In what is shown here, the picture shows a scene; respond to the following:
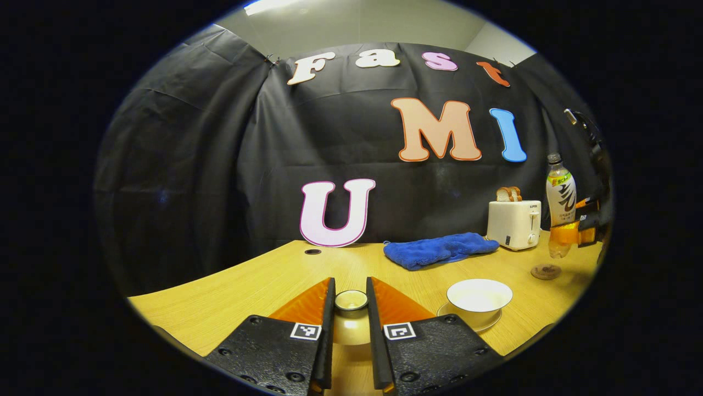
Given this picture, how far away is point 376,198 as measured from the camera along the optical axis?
676 millimetres

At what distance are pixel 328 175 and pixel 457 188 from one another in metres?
0.524

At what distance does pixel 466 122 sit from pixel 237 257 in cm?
113.0

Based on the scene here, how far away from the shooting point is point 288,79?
2.334ft

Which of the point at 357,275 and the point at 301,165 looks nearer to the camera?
the point at 357,275

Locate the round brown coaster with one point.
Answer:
(546, 271)

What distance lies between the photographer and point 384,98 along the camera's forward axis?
0.640 m

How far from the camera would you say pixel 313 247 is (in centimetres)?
58.8

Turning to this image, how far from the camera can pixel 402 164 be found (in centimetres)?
64.5

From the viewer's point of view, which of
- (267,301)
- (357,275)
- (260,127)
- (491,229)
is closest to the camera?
(267,301)

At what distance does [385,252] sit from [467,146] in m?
0.575

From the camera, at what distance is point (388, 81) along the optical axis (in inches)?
25.04

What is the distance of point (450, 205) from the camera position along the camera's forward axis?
61.1 centimetres

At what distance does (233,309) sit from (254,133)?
0.713 m

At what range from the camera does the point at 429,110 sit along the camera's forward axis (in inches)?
23.77

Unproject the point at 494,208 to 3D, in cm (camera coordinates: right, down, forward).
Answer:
(52.0, 3.2, 48.0)

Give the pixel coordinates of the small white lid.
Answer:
(351,301)

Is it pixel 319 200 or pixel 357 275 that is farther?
pixel 319 200

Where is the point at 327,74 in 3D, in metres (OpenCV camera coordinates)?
(-0.124, -0.751, 0.691)
